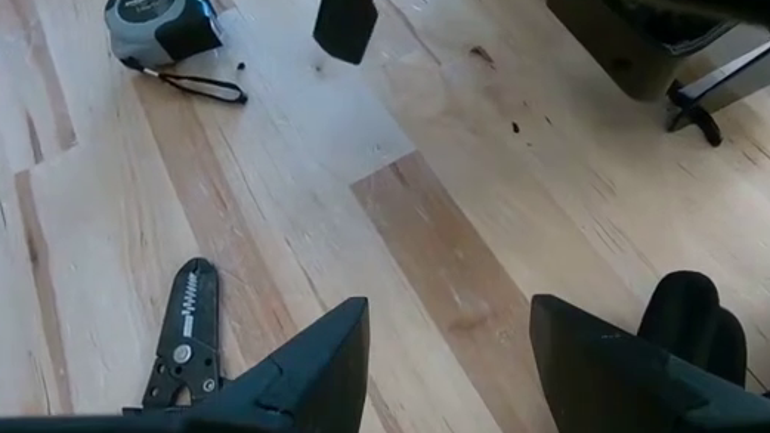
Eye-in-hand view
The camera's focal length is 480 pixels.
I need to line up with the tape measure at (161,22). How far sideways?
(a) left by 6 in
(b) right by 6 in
a
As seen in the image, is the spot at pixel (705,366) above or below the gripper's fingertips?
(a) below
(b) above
a
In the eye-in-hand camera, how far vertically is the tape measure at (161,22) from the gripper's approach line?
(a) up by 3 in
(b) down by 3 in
a
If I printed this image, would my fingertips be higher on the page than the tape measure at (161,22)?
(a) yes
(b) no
b
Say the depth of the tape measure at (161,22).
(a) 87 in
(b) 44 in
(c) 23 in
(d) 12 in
d
